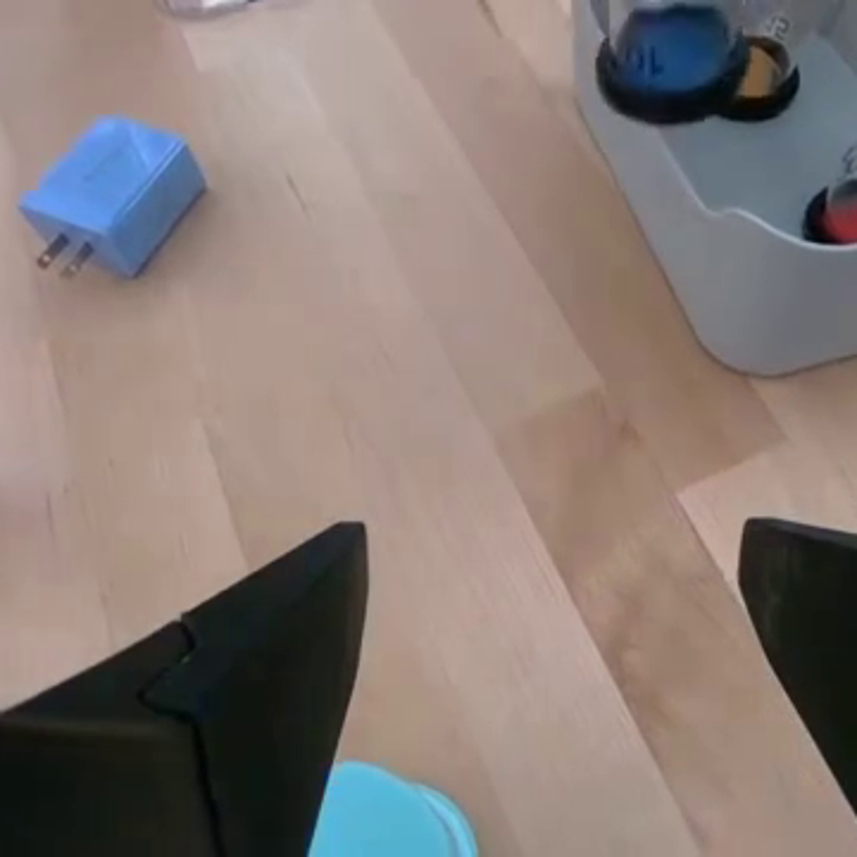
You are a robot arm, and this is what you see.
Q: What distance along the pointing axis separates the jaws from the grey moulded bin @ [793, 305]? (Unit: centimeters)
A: 14.1 cm.
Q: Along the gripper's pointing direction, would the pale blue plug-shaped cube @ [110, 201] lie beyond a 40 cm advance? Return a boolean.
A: False
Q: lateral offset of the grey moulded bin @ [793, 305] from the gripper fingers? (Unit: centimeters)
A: 8.1 cm to the right.
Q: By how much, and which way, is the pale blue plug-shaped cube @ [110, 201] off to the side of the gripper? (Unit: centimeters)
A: 15.9 cm to the left.
